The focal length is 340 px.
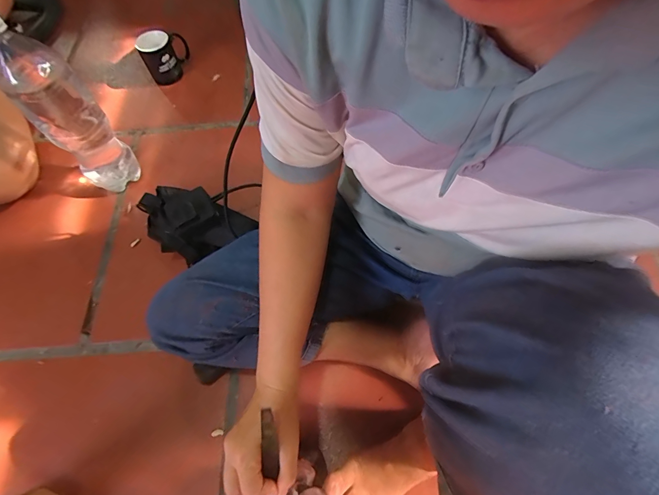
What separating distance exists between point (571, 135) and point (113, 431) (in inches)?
26.13

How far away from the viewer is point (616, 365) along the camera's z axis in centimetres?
12.5

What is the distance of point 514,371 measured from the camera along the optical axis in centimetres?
15.2

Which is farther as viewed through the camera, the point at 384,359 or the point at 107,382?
the point at 107,382

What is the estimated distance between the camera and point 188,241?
1.992ft

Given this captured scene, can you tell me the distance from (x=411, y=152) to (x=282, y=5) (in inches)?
4.79

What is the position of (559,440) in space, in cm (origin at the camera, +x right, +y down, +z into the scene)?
(8.4, 7.1, 12.7)

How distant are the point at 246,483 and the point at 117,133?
0.788m

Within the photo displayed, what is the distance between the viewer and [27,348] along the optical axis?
58.6 centimetres

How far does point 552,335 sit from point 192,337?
1.304ft

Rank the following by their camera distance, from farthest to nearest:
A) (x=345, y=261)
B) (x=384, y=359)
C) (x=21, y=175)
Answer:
1. (x=21, y=175)
2. (x=384, y=359)
3. (x=345, y=261)

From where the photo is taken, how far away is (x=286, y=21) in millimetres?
211

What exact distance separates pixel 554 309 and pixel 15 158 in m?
0.864

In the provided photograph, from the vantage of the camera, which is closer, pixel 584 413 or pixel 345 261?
pixel 584 413

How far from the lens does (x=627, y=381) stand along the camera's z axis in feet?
0.396

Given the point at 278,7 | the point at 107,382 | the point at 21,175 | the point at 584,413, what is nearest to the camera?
the point at 584,413

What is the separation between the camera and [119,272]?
2.074 feet

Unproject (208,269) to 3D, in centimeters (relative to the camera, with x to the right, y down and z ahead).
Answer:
(-16.2, 3.0, 45.6)

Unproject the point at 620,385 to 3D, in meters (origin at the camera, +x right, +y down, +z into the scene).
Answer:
(0.101, 0.048, 0.121)

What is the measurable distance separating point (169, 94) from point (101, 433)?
74.2 cm

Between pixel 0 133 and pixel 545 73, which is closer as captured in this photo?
pixel 545 73

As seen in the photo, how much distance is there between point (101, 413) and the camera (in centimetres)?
53.3

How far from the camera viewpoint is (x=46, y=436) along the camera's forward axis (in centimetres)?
51.4
